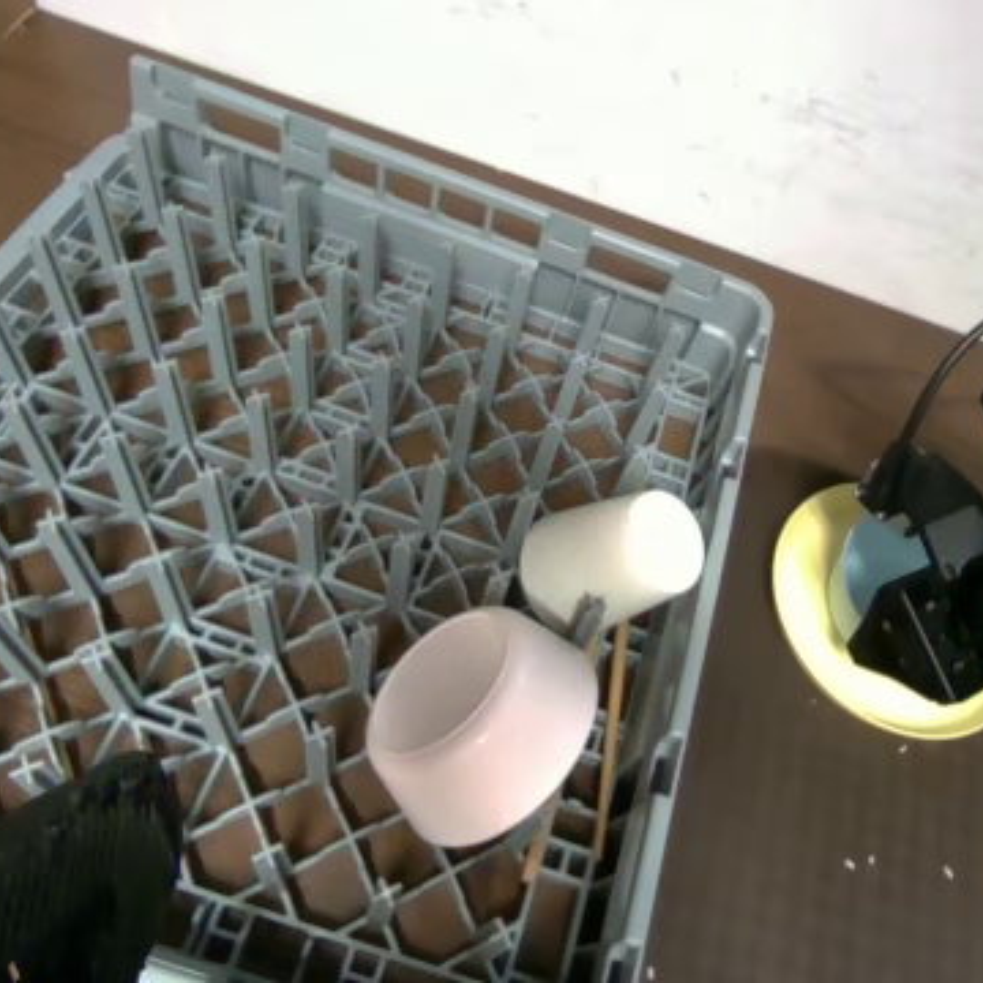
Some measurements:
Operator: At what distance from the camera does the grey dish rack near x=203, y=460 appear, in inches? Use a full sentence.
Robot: Measured from the camera, the grey dish rack near x=203, y=460 is 21.7 inches away.
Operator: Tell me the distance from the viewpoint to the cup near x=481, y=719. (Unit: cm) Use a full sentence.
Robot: The cup near x=481, y=719 lies at roughly 39.4 centimeters from the camera.
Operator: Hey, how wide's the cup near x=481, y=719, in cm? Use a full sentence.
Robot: The breadth of the cup near x=481, y=719 is about 10.7 centimeters.
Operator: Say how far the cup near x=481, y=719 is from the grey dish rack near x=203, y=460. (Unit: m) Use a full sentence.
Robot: A string stretched from the cup near x=481, y=719 to the grey dish rack near x=203, y=460 would measure 0.276 meters.
